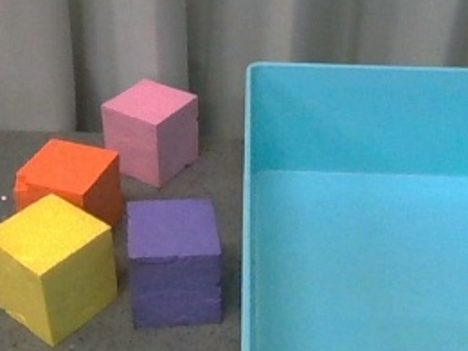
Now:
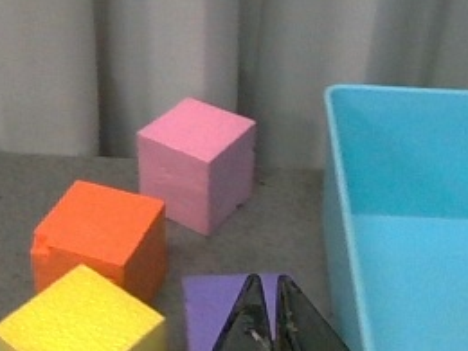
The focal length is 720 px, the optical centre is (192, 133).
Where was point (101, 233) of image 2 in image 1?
[68, 173]
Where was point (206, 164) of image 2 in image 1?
[154, 127]
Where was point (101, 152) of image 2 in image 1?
[77, 128]
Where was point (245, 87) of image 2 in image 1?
[197, 73]
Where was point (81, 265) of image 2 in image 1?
[51, 194]
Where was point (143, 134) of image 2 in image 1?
[106, 105]
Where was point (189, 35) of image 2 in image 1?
[145, 27]
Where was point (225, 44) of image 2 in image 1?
[175, 35]
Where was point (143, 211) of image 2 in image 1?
[101, 158]
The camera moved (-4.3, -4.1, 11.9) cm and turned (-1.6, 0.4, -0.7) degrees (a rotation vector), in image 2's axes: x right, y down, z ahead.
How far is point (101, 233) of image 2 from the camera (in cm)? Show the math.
Match in image 1: (68, 173)
Lens distortion: small
Without the rotation = (68, 173) rotated by (1.6, -0.4, 0.7) degrees = (63, 151)
Shift in y = 151 - 233 = -82 px
Pixels from centre = 151 - 133 = 18 px
Depth = (focal length * move down - pixels from centre * move ahead) / shift = (720 * (-4.1) - 18 * 11.9) / (-82) = (-2952 - 214.2) / (-82) = -3166.2 / (-82) = 38.6 cm
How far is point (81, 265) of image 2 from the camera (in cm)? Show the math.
Match in image 1: (51, 194)
Lens distortion: small
Without the rotation = (51, 194) rotated by (1.6, -0.4, 0.7) degrees = (45, 172)
Shift in y = 172 - 265 = -93 px
Pixels from centre = 172 - 133 = 39 px
Depth = (focal length * move down - pixels from centre * move ahead) / shift = (720 * (-4.1) - 39 * 11.9) / (-93) = (-2952 - 464.1) / (-93) = -3416.1 / (-93) = 36.7 cm
